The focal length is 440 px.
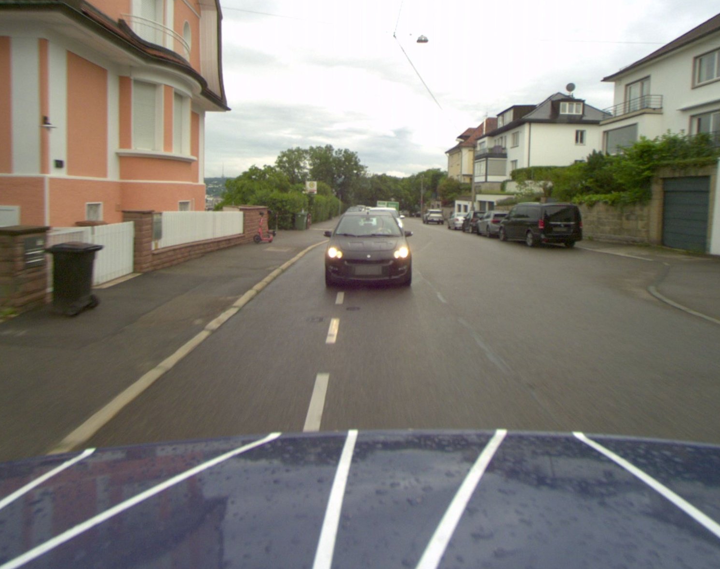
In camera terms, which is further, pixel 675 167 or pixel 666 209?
pixel 666 209

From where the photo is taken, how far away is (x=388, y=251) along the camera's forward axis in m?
8.63

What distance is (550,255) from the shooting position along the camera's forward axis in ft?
53.2

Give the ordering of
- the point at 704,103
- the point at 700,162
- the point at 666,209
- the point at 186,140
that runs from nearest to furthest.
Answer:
the point at 186,140, the point at 700,162, the point at 666,209, the point at 704,103

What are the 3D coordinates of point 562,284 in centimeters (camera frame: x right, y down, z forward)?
(444, -5, 987)

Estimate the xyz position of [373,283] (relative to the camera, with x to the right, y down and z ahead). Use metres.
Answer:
(0.23, -0.06, 7.80)

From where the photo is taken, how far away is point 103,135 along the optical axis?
10107 mm

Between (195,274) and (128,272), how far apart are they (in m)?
1.57

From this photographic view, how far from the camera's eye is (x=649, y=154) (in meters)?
17.3

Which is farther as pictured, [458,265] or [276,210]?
[276,210]

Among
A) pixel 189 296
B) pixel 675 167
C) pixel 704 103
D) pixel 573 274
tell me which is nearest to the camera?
pixel 189 296

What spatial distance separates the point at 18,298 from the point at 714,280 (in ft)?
45.0

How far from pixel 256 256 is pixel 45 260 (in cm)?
801

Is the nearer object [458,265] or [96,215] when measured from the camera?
[96,215]

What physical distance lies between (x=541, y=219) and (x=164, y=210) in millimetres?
14132

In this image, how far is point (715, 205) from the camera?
14.5 m

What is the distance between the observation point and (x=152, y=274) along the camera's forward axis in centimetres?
917

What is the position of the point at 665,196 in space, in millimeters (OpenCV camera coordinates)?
(12023, -3537, 17121)

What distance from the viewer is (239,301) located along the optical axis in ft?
25.3

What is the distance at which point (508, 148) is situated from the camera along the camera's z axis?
51.0 m

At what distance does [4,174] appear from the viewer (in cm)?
826

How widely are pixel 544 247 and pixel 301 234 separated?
11835 millimetres

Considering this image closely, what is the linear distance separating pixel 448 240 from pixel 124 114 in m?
15.7
